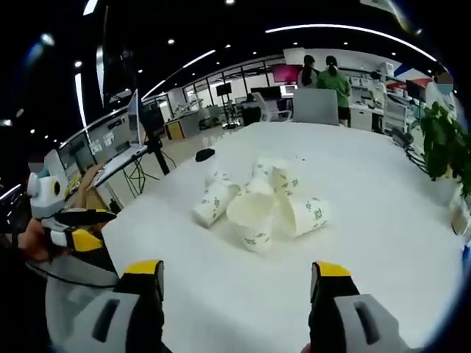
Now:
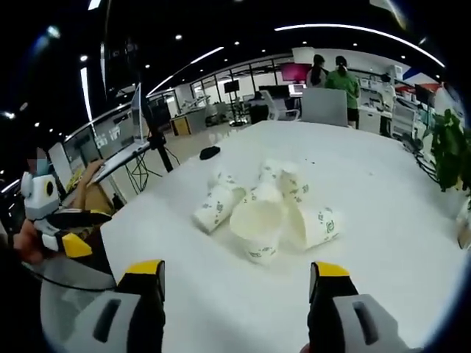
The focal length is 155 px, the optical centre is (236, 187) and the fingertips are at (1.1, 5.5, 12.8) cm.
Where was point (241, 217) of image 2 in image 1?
[236, 207]
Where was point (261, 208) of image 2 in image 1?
[254, 200]
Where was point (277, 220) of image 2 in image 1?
[269, 210]
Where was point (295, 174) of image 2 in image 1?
[285, 170]
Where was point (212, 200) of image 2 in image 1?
[209, 196]
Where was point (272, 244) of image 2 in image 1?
[266, 231]
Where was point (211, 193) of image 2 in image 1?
[208, 190]
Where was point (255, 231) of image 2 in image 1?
[250, 220]
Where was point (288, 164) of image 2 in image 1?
[278, 161]
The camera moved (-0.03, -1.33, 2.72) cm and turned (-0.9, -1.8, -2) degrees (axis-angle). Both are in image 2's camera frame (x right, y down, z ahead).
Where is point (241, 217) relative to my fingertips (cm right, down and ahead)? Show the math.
Match in image 1: (236, 207)
Lens distortion: too large to triangulate
Estimated depth ~ 21.5 cm
Right of the camera = (x - centre x) * depth / focal length = (241 - 236) * 21.5 / 155 = 0.7 cm
Down from the camera = (y - centre y) * depth / focal length = (217 - 187) * 21.5 / 155 = 4.2 cm
Offset = (right, down, depth) - fingertips = (0.7, 4.2, 21.5) - (1.1, 5.5, 12.8) = (-0.4, -1.3, 8.7) cm
Would closing now pinch that exact spot? no
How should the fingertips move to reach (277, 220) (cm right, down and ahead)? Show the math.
Match in image 1: (269, 210)
Lens distortion: too large to triangulate
Estimated depth ~ 20.0 cm
Right of the camera ~ 5.4 cm
Down from the camera ~ 4.5 cm
Offset = (right, down, depth) - fingertips = (5.4, 4.5, 20.0) - (1.1, 5.5, 12.8) = (4.3, -1.0, 7.2) cm
Would closing now pinch that exact spot? no
